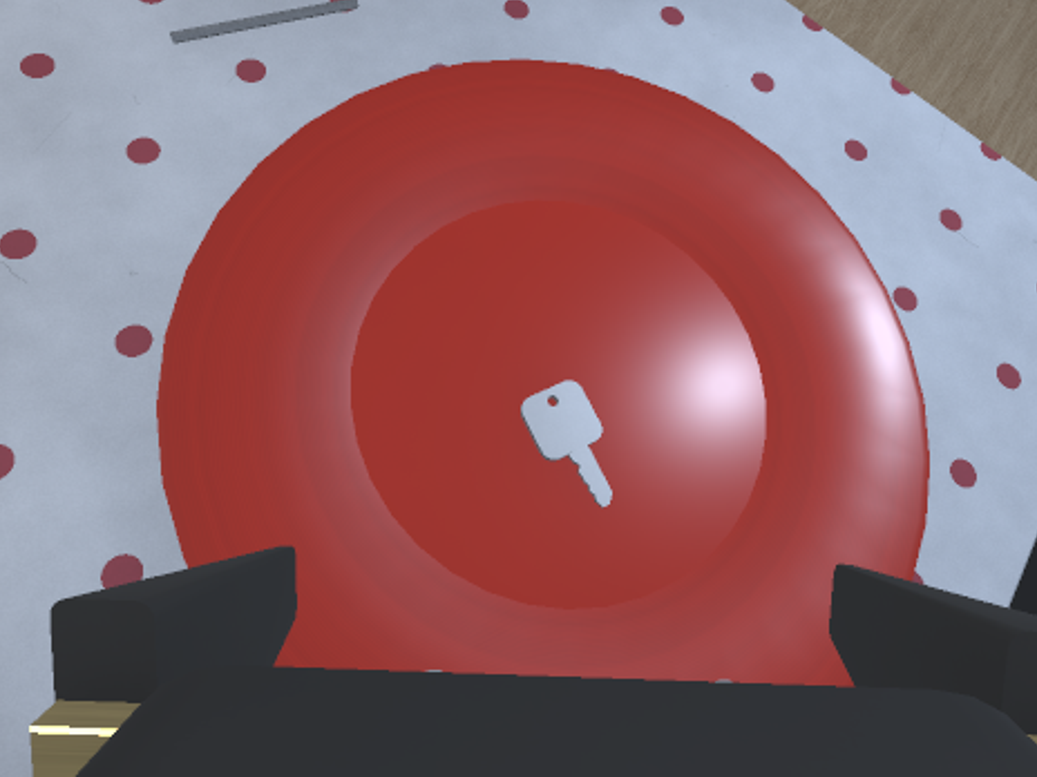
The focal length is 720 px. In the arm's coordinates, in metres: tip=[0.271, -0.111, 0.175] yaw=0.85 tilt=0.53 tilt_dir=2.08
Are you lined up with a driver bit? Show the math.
Driver bit: at (262, 21)
Where the gripper would land: (494, 601)
Offset right in the image ≈ -0.106 m
Offset up in the image ≈ 0.219 m
Image right, in the arm's axes = (cos(yaw), sin(yaw)) = (cos(0.85), sin(0.85)) = (0.660, 0.751)
Image up, in the arm's axes = (-sin(yaw), cos(yaw)) = (-0.751, 0.660)
Move = offset right * image right + offset up * image up = -0.106 * (0.660, 0.751) + 0.219 * (-0.751, 0.660) = (-0.234, 0.065) m
Goal = tip + move = (0.271, -0.111) + (-0.234, 0.065) = (0.037, -0.046) m
Length of the move = sqrt((-0.234)^2 + 0.065^2) = 0.243 m
Lined up (within 0.02 m)? 0.243 >= 0.02, so no
